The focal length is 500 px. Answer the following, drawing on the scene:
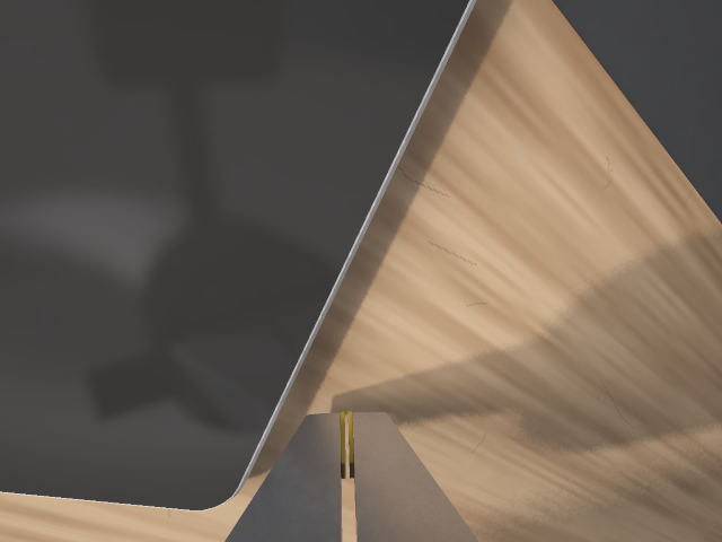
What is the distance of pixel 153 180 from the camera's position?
0.286 ft

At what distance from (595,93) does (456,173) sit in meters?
0.037

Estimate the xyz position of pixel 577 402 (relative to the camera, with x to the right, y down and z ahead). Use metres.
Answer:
(0.068, 0.041, 0.156)

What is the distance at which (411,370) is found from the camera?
132 mm

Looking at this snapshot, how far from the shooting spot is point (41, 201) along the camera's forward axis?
0.083m

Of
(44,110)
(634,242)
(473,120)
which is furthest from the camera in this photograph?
(634,242)

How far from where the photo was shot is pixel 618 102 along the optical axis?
0.381 feet

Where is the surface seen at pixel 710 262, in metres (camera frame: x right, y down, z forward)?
(0.104, -0.003, 0.147)

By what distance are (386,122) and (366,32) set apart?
16 millimetres

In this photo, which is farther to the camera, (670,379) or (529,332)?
(670,379)

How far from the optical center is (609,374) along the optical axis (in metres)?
0.155

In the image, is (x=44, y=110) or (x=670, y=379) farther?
(x=670, y=379)

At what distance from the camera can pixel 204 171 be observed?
0.089 m

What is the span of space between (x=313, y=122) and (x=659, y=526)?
21.6cm

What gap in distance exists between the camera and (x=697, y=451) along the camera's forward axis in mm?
187

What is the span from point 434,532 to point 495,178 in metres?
0.076

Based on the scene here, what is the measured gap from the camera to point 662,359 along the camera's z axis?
15.9 centimetres
